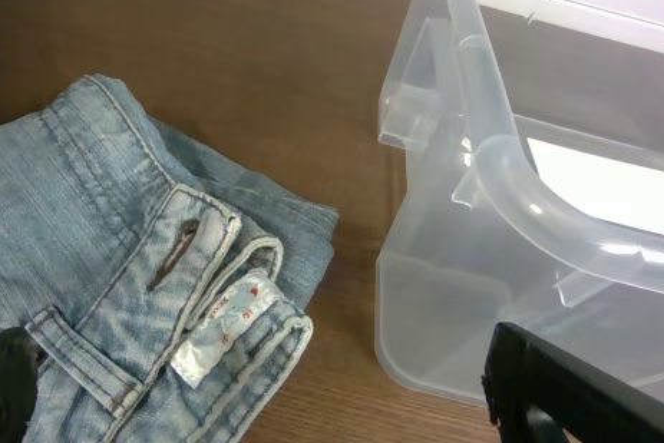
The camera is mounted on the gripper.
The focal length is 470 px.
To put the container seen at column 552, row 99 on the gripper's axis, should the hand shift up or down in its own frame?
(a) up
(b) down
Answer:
b
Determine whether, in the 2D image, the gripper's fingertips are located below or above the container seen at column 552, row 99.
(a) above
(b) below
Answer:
b
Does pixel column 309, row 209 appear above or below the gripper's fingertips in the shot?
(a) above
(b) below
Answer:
a
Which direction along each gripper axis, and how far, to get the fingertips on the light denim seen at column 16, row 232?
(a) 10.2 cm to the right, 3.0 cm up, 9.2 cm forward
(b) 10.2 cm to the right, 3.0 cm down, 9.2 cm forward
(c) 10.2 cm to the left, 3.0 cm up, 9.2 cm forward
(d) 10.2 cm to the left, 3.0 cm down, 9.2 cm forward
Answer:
d
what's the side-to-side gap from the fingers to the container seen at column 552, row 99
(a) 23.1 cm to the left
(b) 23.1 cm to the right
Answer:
b
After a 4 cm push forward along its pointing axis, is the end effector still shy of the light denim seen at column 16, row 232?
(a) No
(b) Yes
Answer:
b
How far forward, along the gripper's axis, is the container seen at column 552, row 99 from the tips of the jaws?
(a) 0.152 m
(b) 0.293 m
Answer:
b
